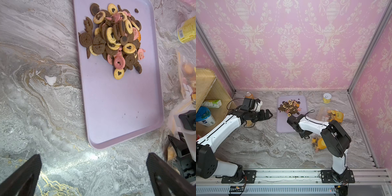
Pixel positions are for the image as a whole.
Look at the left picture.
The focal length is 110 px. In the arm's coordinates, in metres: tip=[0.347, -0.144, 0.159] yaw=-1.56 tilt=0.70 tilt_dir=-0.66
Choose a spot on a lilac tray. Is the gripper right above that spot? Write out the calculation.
Lilac tray: pixel (122, 105)
Going straight down, the gripper lands at: (61, 127)
Error right in the image: about 0.157 m
Error up in the image: about 0.040 m
Image right, in the arm's axes = (cos(yaw), sin(yaw)) = (cos(-1.56), sin(-1.56)) = (0.011, -1.000)
Image up, in the arm's axes = (-sin(yaw), cos(yaw)) = (1.000, 0.011)
Move = error right * image right + error up * image up = 0.157 * (0.011, -1.000) + 0.040 * (1.000, 0.011) = (0.042, -0.157) m
New position = tip + move = (0.347, -0.144) + (0.042, -0.157) = (0.389, -0.301) m
Distance to move = sqrt(0.042^2 + (-0.157)^2) = 0.163 m
Lined up (within 0.02 m)? 0.163 >= 0.02, so no
